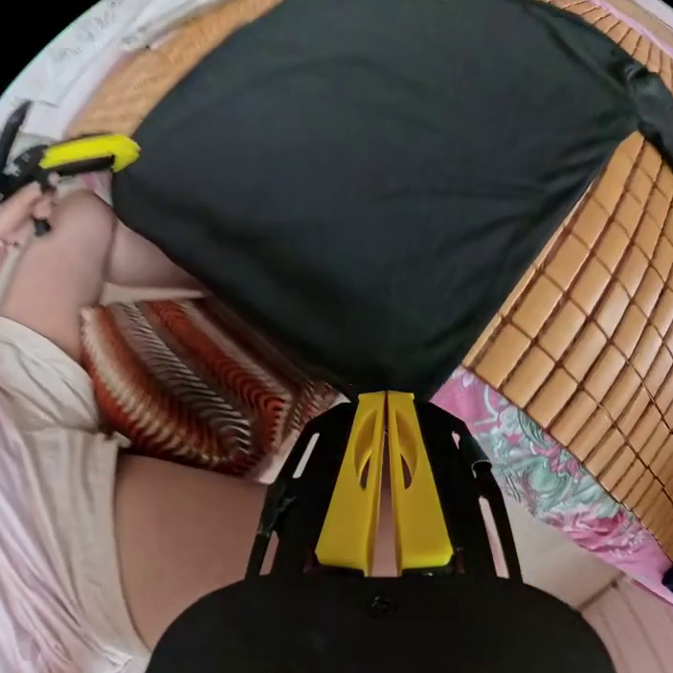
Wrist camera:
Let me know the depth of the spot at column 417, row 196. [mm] I'd say 149 mm.
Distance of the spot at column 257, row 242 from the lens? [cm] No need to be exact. Around 17 cm.
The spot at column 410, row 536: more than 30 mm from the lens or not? yep
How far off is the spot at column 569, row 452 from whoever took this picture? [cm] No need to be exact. Depth: 16 cm.
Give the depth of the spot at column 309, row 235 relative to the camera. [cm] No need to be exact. Maybe 16 cm.
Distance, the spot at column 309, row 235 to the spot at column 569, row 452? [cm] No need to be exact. About 27 cm, straight-line.
